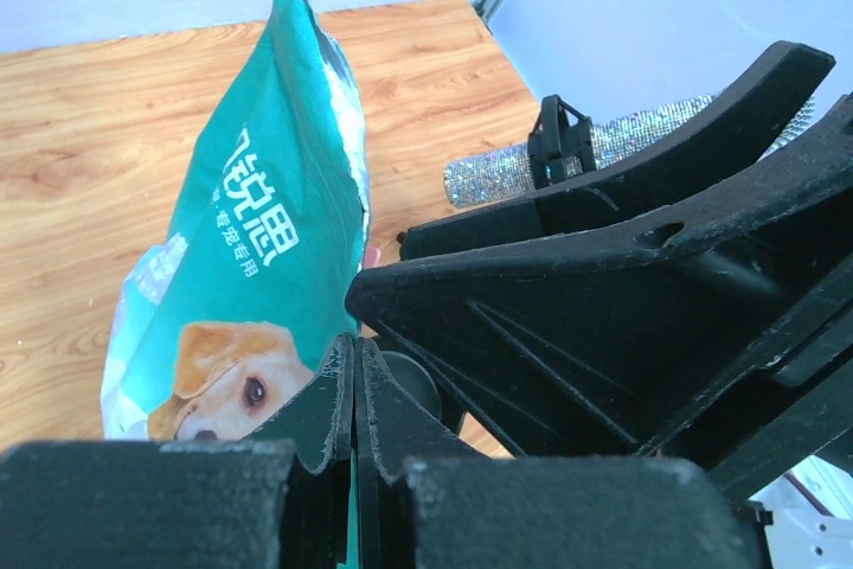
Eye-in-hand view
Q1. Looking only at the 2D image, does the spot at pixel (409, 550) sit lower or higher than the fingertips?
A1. The spot at pixel (409, 550) is lower in the 2D image.

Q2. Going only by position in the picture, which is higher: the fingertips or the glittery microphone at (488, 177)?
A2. In the picture, the glittery microphone at (488, 177) appears higher than the fingertips.

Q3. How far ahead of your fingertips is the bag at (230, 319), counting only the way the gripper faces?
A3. 4.3 centimeters more.

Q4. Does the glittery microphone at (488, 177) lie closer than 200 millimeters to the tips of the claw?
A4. Nope

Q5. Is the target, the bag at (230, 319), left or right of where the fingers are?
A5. Left, as far as I can tell.

